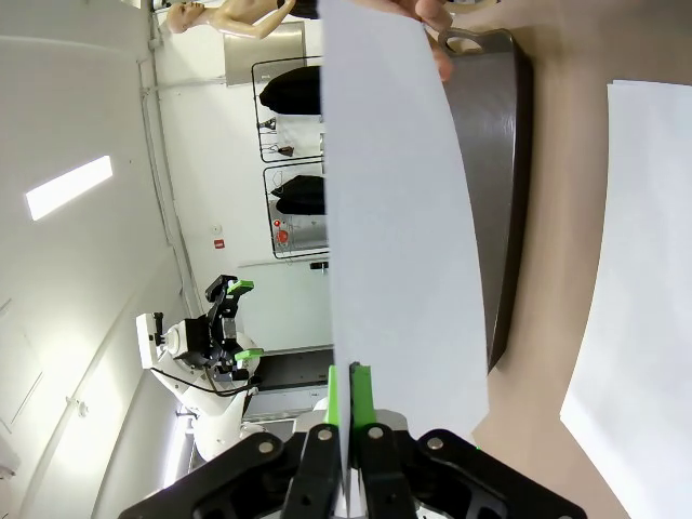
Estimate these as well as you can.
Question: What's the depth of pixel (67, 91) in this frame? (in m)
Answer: 2.03 m

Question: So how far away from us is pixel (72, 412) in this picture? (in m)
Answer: 1.81 m

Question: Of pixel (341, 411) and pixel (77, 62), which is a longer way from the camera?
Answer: pixel (77, 62)

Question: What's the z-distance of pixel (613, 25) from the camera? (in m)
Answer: 0.18 m

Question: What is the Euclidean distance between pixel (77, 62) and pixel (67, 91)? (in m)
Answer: 0.29 m

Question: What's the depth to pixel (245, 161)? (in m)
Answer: 3.98 m

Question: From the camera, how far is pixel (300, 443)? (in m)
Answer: 0.10 m

